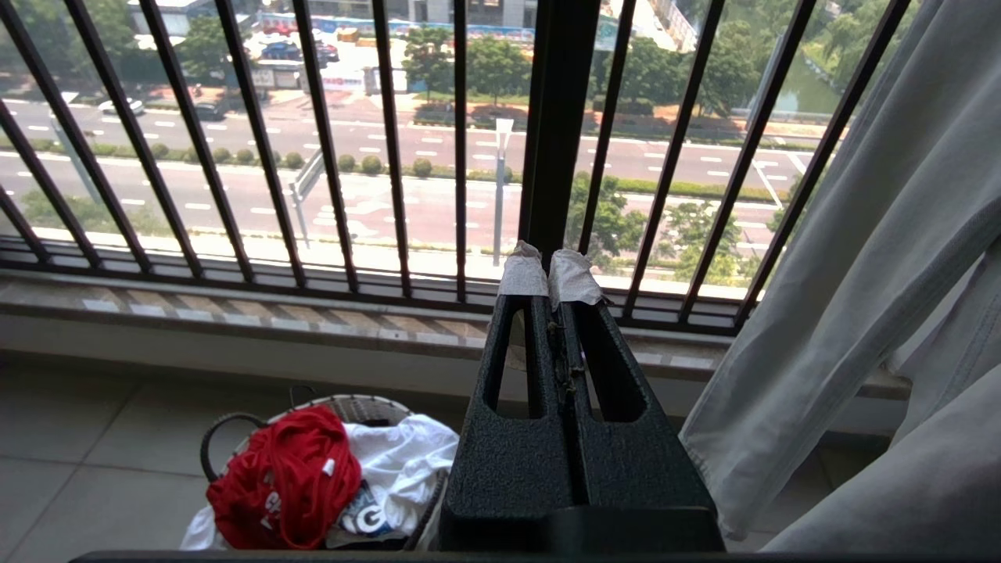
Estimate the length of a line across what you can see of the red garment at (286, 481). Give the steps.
True span ≈ 18.3 cm
Edges: (248, 448), (333, 523)
Span in the image = √((333 - 248)² + (523 - 448)²) = 113 px
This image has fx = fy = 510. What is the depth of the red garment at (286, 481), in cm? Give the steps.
Distance from the camera = focal length · true span / span in the image = 510 · 18.3 / 113 = 82.6 cm
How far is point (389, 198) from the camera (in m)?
1.096
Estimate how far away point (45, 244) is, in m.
1.294
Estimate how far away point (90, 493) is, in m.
1.213
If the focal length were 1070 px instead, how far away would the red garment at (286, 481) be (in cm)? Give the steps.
Distance from the camera = focal length · true span / span in the image = 1070 · 18.3 / 113 = 173.3 cm
